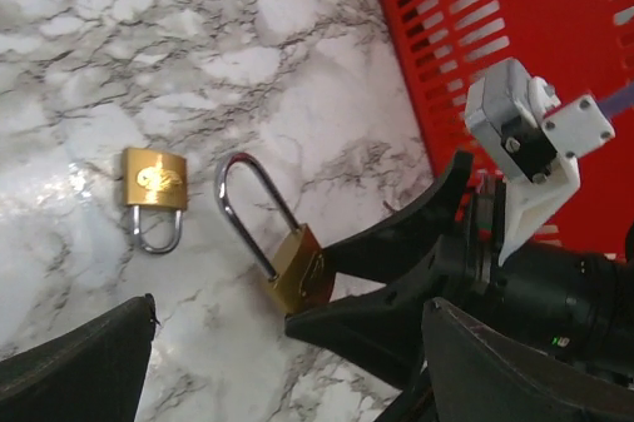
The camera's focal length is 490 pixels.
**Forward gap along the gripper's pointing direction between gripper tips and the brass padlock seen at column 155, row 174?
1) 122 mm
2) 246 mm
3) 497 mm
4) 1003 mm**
1

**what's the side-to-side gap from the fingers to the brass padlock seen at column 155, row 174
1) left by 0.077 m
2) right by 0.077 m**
1

